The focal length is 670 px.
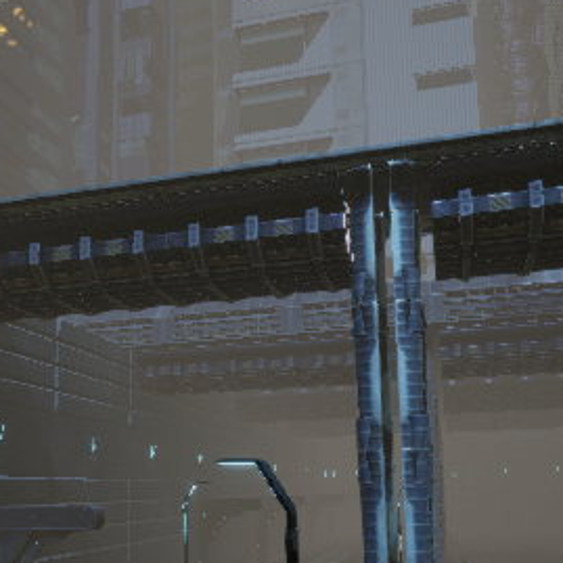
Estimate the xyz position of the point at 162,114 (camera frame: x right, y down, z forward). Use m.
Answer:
(-10.70, -14.34, 63.12)

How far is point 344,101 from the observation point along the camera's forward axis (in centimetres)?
6146

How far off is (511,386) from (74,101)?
1640 inches

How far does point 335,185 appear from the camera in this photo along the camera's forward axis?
14.6 meters

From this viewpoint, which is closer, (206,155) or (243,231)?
(243,231)

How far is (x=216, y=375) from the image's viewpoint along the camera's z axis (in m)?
30.4

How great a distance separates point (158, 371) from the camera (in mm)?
30855

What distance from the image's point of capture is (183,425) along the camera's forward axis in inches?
1405

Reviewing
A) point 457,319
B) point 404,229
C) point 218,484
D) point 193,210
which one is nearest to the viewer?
point 404,229

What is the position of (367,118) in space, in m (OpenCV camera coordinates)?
(7.28, -13.34, 60.40)

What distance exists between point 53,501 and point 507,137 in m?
19.3

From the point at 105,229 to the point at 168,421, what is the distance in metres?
19.9

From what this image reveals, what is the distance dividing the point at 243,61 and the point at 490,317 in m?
45.5

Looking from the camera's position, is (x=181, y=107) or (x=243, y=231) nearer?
(x=243, y=231)

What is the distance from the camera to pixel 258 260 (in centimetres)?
1505

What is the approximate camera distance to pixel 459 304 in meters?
28.2

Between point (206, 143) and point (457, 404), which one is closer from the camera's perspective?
point (457, 404)

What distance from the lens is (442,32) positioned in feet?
200

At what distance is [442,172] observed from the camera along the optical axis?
46.3 ft

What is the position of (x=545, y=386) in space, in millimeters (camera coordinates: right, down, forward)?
(16162, 6612, 40697)

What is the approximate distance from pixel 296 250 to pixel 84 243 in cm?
496

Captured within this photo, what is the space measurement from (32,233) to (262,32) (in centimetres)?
5445

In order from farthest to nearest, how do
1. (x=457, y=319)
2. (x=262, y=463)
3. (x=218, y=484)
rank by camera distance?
(x=218, y=484) > (x=457, y=319) > (x=262, y=463)
